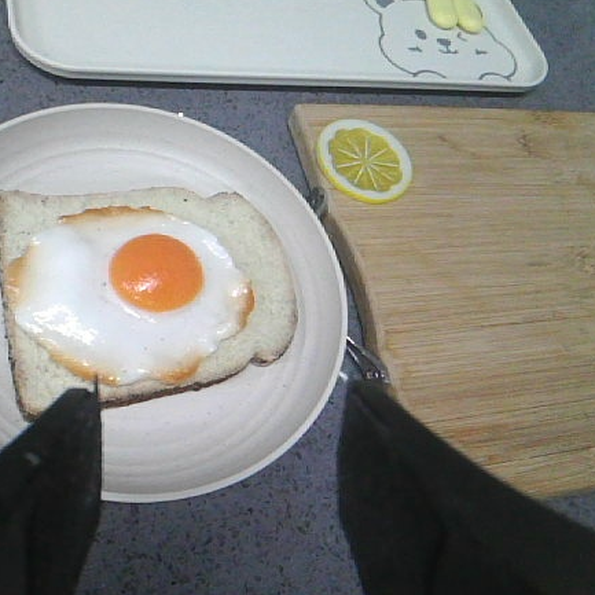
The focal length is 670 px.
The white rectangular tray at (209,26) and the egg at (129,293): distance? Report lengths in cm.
Estimated: 22.0 centimetres.
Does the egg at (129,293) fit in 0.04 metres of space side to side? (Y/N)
N.
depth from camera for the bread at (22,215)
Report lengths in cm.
About 30.4 centimetres from the camera.
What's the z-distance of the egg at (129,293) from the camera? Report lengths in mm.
Its depth is about 293 millimetres.
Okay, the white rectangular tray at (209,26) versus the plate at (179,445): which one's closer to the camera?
It looks like the plate is nearer.
